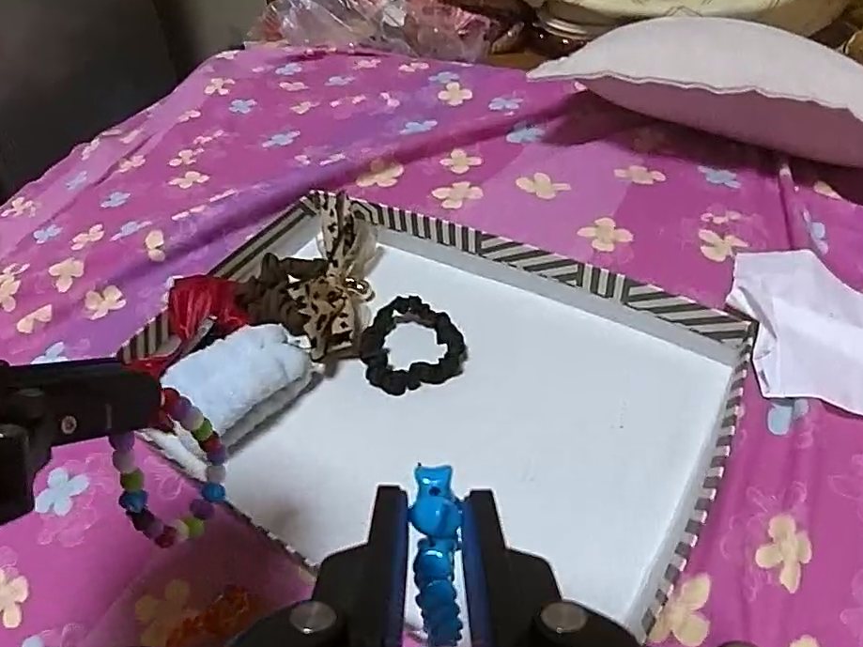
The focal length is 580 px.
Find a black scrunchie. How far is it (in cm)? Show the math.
Pixel: (385, 377)
Endpoints: (361, 357), (457, 329)
Span in the image = √((457 − 361)² + (357 − 329)²) = 100 px
True span ≈ 6.0 cm
Distance from the camera = focal length × true span / span in the image = 580 × 6.0 / 100 = 34.8 cm
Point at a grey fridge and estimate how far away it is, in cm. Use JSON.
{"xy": [87, 64], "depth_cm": 112.6}
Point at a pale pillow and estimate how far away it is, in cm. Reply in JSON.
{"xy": [745, 81], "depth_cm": 39.1}
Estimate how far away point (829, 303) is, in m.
0.32
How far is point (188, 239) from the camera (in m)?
0.46
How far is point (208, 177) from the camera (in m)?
0.57
